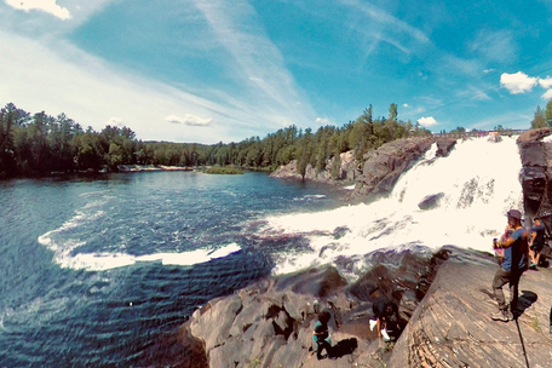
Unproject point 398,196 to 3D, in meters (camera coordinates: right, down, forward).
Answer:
(15.13, 1.42, 34.41)

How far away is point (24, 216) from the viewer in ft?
140

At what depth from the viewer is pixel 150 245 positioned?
29.4 meters

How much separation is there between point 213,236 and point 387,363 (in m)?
24.9

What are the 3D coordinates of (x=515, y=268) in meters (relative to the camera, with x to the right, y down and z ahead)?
(5.23, 1.83, 5.83)

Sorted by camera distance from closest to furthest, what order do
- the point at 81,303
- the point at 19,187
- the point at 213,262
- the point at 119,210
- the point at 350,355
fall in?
the point at 350,355 → the point at 81,303 → the point at 213,262 → the point at 119,210 → the point at 19,187

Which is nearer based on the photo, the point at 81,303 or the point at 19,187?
the point at 81,303

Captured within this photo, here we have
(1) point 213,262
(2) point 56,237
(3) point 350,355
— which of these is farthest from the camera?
(2) point 56,237

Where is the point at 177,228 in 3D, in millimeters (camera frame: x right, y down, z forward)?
(-9260, 4327, 35256)

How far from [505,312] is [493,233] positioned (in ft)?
48.4

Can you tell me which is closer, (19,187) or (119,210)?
(119,210)

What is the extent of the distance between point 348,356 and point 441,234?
1387 cm

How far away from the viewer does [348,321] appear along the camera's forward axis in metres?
10.8

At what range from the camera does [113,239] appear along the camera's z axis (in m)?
31.9

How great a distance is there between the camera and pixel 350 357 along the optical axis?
9.31m

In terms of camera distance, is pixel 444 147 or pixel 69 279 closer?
pixel 69 279

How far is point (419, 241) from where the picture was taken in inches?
745

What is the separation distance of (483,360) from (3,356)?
1939cm

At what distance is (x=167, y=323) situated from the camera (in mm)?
17373

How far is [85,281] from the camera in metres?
23.1

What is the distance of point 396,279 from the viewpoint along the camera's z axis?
39.0 ft

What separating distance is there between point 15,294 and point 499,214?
1218 inches

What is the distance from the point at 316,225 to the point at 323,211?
29.9 feet
